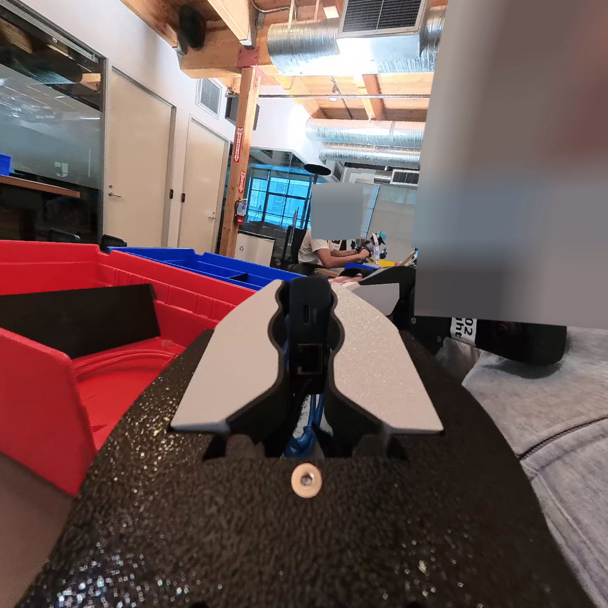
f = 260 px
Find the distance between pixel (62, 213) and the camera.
I'd say 3178 millimeters.
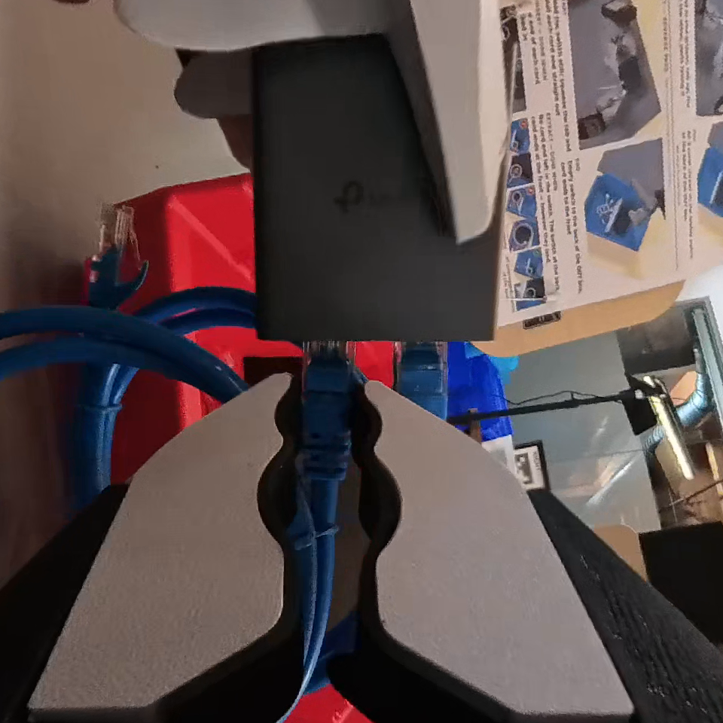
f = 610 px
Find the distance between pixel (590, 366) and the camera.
I'd say 4176 millimeters.
